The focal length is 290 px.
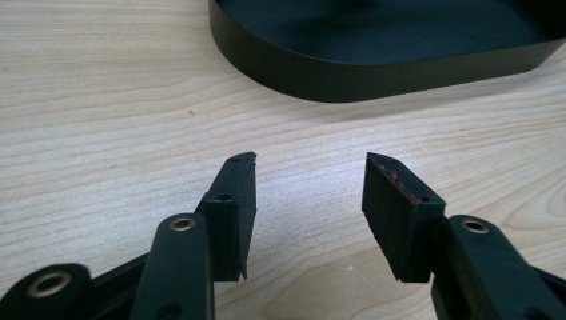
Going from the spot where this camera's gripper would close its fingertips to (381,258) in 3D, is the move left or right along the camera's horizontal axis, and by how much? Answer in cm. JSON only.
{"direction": "right", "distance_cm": 3.4}

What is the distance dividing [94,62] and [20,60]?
1.41 inches

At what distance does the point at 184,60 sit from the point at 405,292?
171mm

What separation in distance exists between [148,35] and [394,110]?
0.533 feet

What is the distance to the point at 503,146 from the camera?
178mm

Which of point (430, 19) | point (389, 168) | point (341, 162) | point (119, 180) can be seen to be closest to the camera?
point (389, 168)

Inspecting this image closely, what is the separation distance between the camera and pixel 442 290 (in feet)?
0.218

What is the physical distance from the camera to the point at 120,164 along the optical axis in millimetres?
134

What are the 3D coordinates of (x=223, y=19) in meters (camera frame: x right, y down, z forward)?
(-0.034, -0.080, 0.163)

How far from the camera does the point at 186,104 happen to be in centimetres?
15.9

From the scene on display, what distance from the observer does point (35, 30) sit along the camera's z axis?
0.562ft

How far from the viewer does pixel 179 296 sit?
49 millimetres

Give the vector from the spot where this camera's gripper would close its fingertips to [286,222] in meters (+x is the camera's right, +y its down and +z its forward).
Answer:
(-0.008, 0.021, 0.018)

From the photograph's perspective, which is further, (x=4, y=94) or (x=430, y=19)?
(x=430, y=19)

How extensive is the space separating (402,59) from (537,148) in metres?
0.102

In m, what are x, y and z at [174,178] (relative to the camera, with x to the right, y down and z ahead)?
(-0.051, 0.008, 0.135)

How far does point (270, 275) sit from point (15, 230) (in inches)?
4.03

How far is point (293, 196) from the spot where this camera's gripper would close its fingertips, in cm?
2.8

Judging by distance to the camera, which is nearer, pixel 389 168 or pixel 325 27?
pixel 389 168

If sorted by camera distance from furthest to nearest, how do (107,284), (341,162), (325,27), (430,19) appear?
(430,19), (325,27), (341,162), (107,284)

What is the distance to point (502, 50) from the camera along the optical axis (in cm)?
18.2

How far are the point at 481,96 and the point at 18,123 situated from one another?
0.896 feet

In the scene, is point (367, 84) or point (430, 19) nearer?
point (367, 84)

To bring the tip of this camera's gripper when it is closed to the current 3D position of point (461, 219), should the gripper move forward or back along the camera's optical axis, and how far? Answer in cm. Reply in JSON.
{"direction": "back", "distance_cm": 4.5}

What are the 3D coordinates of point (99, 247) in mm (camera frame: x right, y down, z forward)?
(-73, 35, 115)

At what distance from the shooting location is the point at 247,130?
15.6cm

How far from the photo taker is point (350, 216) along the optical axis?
5.43 inches
